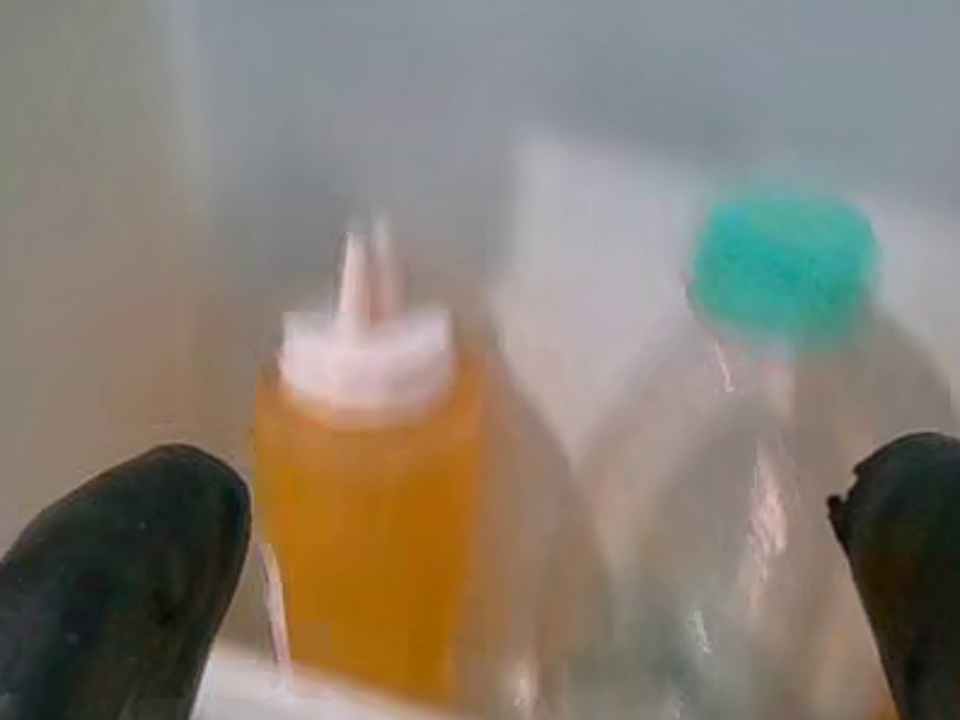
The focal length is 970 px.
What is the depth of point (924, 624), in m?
0.085
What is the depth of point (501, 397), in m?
0.211
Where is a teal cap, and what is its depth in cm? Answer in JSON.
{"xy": [784, 266], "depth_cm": 14.8}
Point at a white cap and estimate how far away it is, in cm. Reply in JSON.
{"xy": [371, 363], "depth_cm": 18.7}
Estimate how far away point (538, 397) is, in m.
0.208
